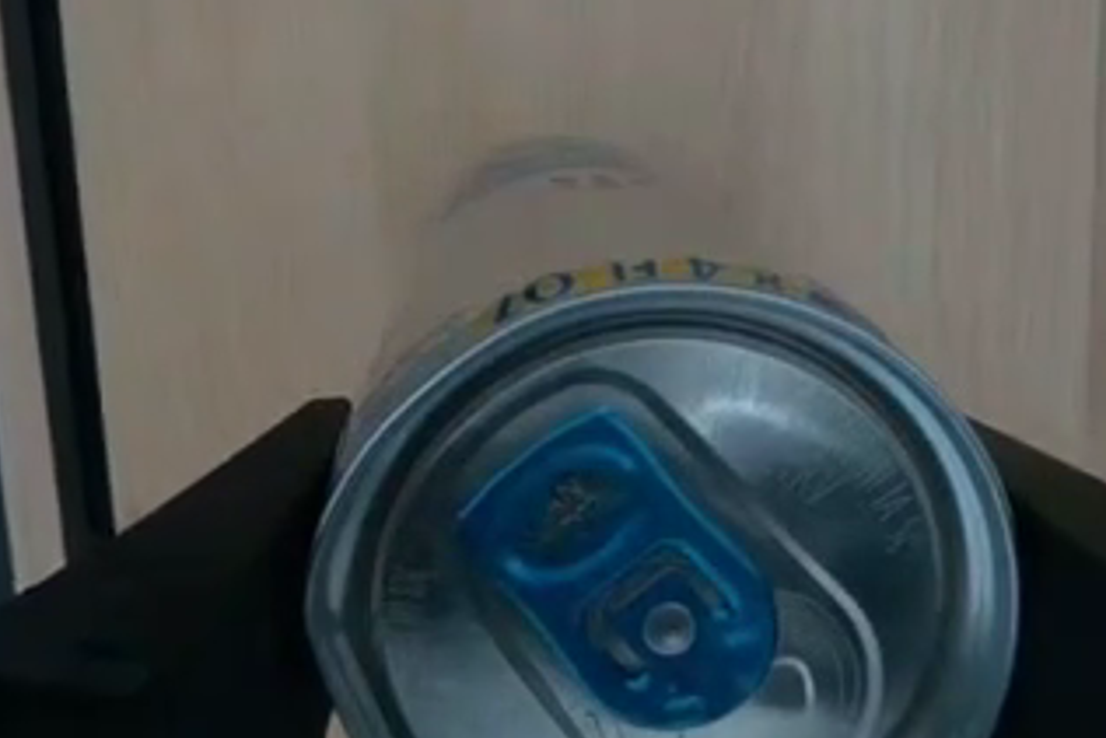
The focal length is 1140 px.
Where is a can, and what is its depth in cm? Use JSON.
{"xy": [663, 568], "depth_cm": 7.9}
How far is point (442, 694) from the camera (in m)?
0.08
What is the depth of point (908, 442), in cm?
8.1
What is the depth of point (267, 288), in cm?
22.0
